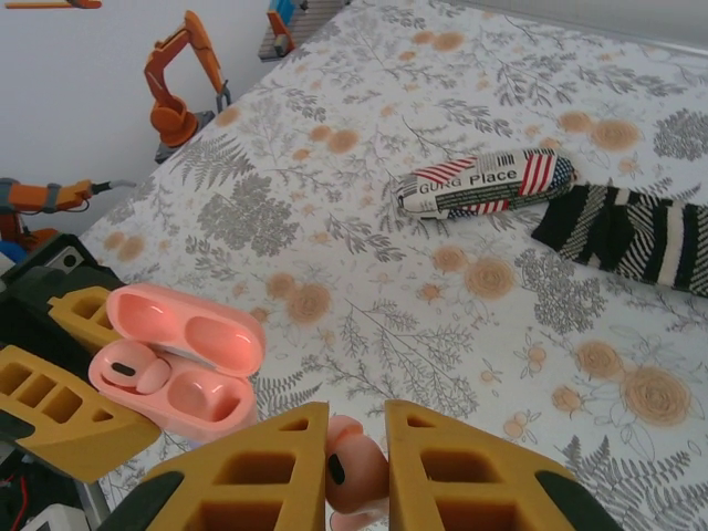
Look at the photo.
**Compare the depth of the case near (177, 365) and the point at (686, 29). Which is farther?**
point at (686, 29)

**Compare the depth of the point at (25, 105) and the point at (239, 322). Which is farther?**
point at (25, 105)

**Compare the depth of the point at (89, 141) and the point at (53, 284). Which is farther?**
point at (89, 141)

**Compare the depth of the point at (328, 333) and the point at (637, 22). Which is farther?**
point at (637, 22)

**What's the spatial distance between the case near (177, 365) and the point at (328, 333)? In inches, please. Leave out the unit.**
10.3

